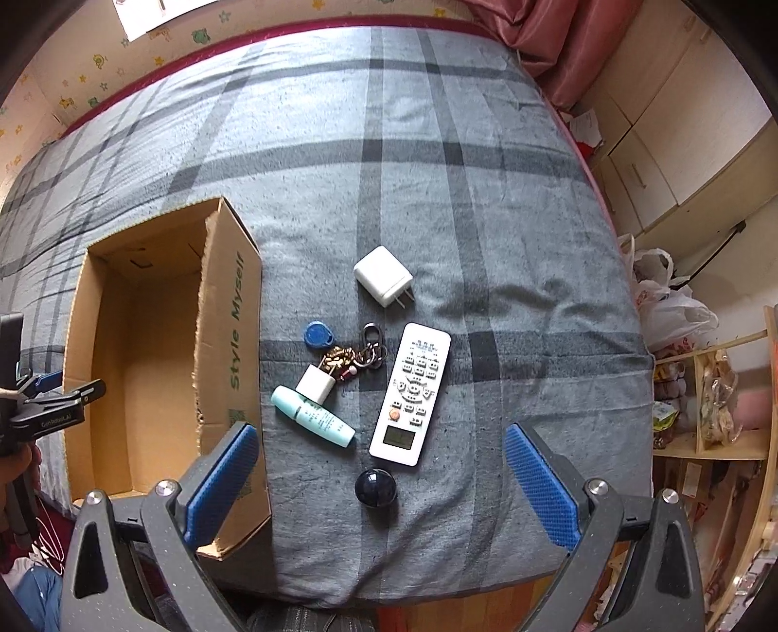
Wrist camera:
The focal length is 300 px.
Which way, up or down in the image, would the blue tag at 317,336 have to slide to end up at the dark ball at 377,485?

down

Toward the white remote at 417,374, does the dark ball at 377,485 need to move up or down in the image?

up

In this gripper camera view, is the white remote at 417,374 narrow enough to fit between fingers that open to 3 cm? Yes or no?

no

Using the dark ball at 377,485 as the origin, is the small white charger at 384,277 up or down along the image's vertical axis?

up

